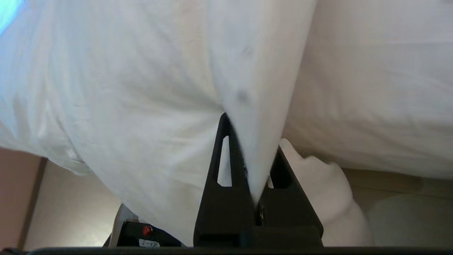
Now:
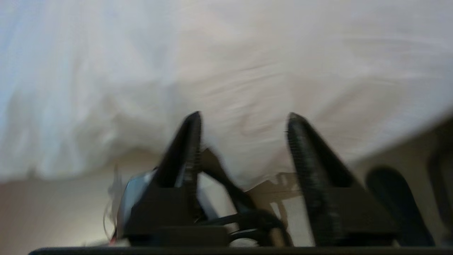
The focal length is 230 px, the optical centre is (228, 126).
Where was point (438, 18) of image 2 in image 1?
out of view
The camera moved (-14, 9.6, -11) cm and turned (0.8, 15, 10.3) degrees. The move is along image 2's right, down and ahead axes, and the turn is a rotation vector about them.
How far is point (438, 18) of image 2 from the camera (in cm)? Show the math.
Same point in image 1: out of view, so can't triangulate
Depth by eye: about 25.5 cm
